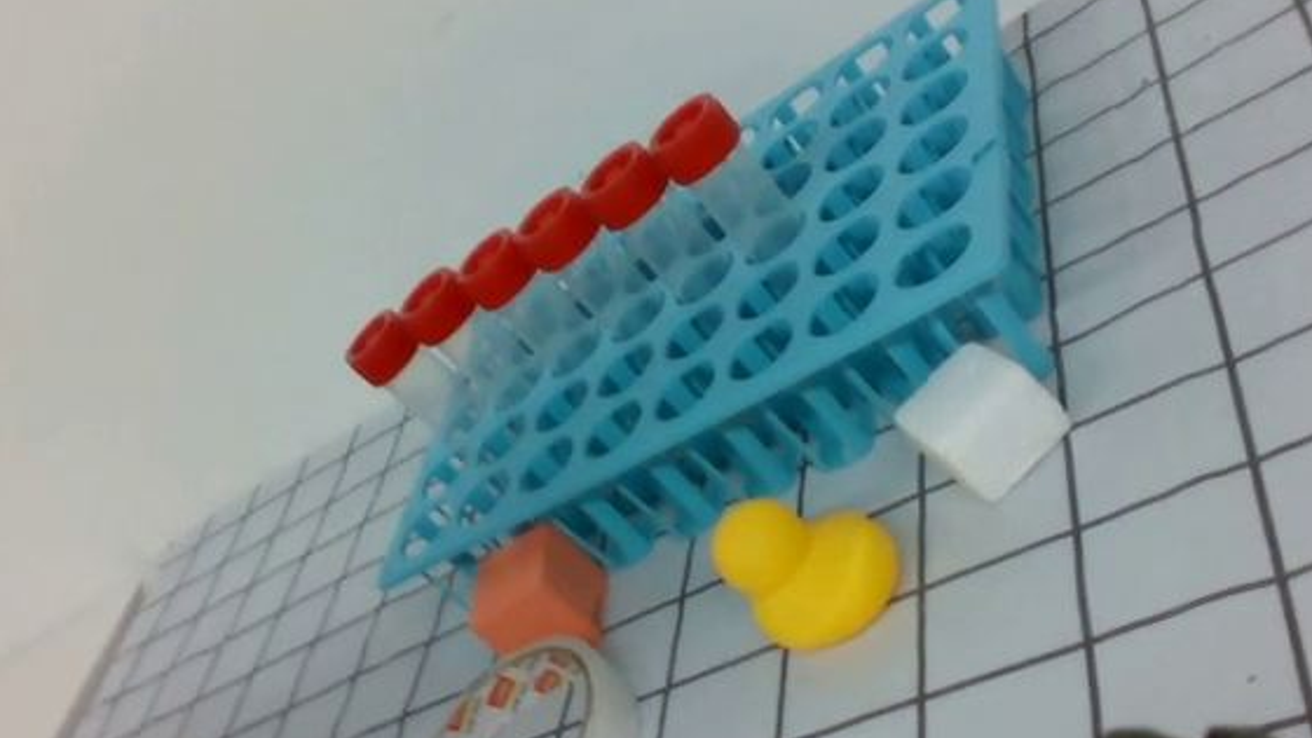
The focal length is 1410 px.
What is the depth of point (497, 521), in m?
0.51
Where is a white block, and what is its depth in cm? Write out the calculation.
Pixel: (980, 418)
Edges: (937, 373), (1031, 468)
Apparent span = √((1031 − 937)² + (468 − 373)²) = 134 px
Real span ≈ 3.9 cm
Distance from the camera = focal length × real span ÷ apparent span = 1410 × 3.9 ÷ 134 = 41.0 cm
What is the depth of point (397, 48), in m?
0.69
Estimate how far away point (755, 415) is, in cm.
46.6
